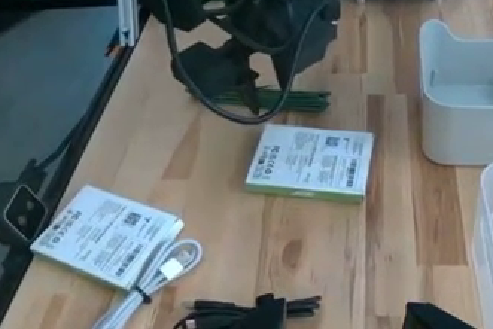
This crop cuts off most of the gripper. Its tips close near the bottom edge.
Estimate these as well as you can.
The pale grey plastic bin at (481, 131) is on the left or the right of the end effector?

Right for the pale grey plastic bin at (481, 131).

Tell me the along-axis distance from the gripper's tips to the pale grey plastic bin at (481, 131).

Looks like 347 mm.

